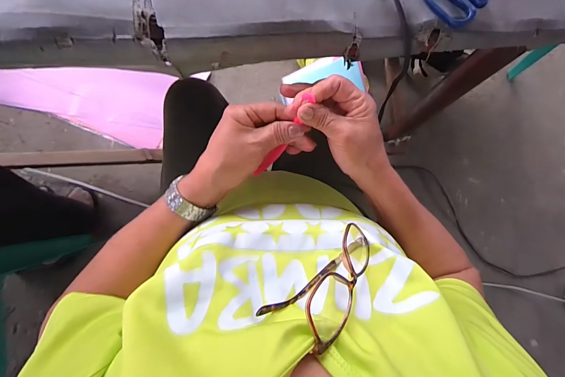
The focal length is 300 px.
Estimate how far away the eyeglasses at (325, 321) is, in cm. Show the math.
Endpoints: (257, 317), (355, 223)
Real span ~ 12.6 cm
Span in pixels = sqrt((355 - 257)**2 + (317 - 223)**2) = 136 px
Depth = focal length * real span / span in pixels = 300 * 12.6 / 136 = 27.8 cm
